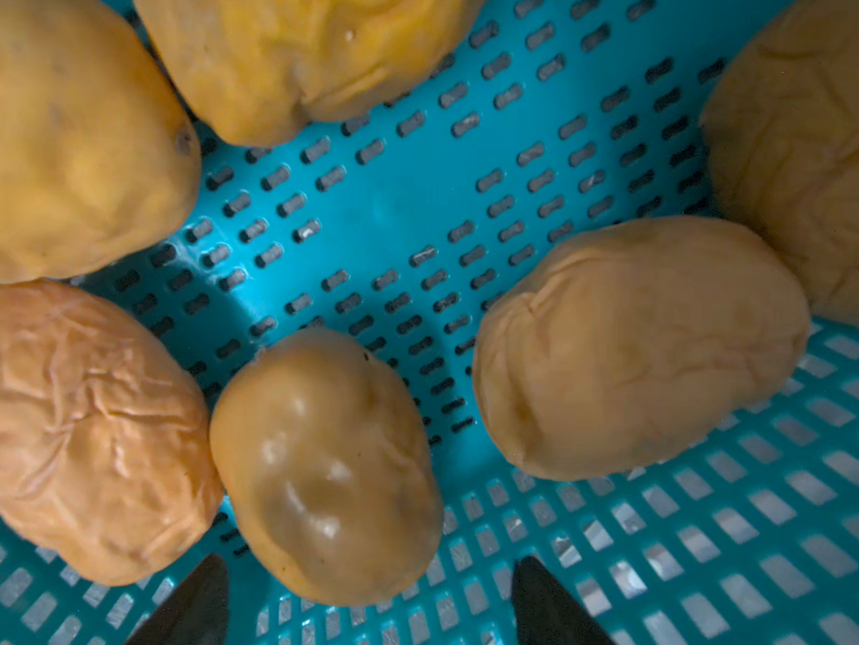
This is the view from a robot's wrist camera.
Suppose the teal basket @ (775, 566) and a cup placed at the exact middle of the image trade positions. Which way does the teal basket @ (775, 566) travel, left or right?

Left.

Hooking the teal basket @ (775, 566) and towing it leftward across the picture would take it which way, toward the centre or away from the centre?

Toward the centre.

